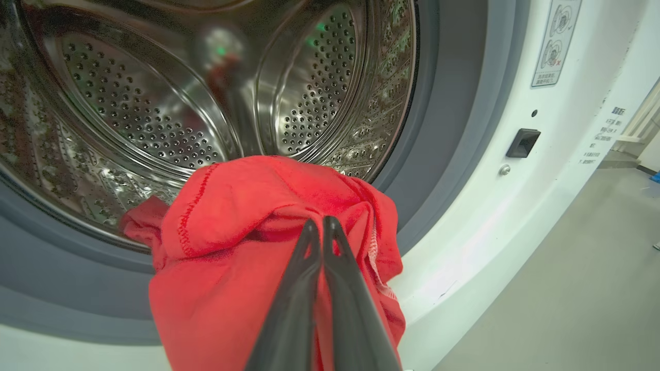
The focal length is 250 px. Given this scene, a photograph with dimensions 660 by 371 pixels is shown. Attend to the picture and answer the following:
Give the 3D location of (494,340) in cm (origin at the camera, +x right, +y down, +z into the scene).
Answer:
(35.8, 34.8, 52.9)

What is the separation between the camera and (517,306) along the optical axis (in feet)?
2.011

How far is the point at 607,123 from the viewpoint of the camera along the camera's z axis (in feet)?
0.566

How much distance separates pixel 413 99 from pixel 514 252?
0.177 m

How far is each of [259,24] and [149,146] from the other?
0.283 m

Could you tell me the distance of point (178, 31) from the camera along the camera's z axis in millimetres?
338

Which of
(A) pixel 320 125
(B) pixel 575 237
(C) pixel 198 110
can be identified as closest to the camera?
(C) pixel 198 110

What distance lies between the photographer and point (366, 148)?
43.8 centimetres

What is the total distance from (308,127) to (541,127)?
0.381m

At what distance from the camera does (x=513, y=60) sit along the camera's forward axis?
138 mm

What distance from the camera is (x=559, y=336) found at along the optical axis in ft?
1.812

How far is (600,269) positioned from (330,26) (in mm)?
1086

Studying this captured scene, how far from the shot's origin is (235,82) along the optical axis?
0.398 metres

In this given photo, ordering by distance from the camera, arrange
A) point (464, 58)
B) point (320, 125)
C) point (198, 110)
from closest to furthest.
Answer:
point (464, 58), point (198, 110), point (320, 125)

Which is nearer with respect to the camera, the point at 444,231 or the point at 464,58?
the point at 464,58

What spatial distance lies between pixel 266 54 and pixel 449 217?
0.353 metres

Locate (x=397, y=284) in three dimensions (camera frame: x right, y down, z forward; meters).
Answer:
(0.065, 0.101, 0.243)

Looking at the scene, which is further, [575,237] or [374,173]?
[575,237]

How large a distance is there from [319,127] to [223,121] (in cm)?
17.9

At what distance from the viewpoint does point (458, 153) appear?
0.163m

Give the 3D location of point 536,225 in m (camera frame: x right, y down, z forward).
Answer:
(0.187, 0.041, 0.221)

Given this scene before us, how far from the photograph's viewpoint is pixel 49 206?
0.179m

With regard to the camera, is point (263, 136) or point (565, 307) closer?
point (263, 136)
